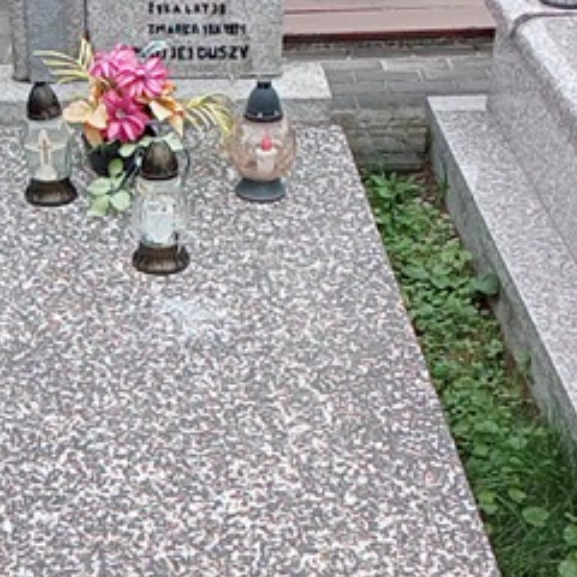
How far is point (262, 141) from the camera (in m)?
2.452
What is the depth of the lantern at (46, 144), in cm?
248.2
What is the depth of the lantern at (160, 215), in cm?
222.5
